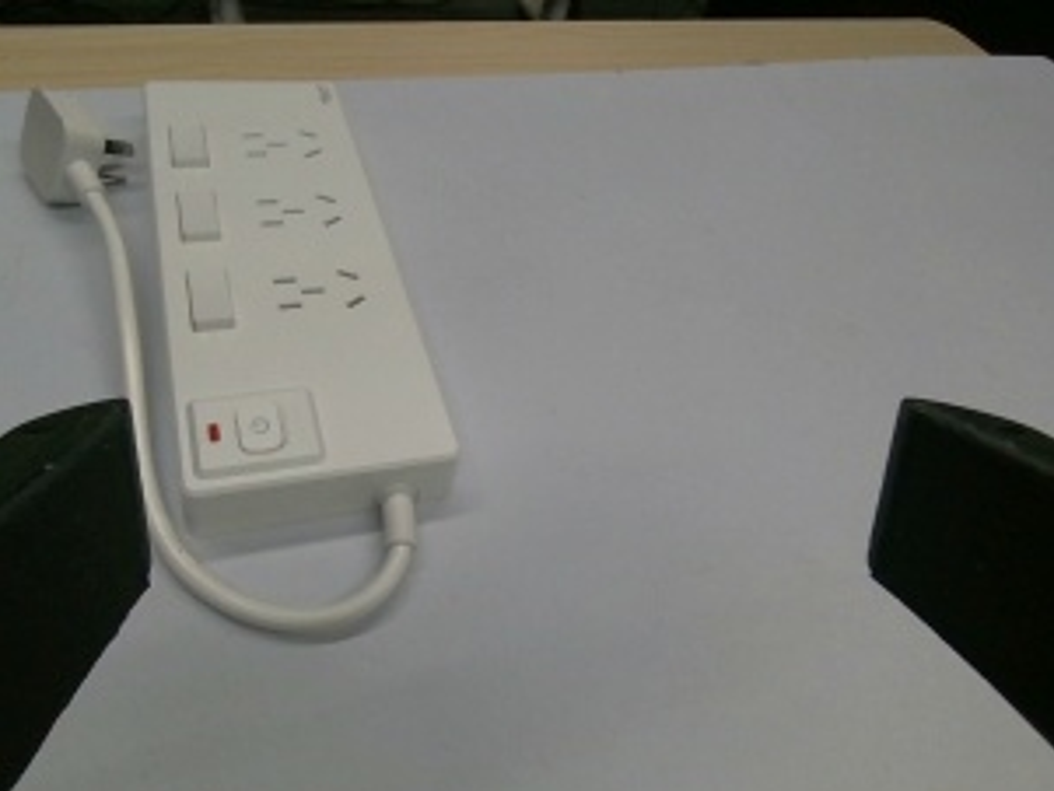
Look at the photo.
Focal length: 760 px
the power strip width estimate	0.083 metres
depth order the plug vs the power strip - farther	The plug
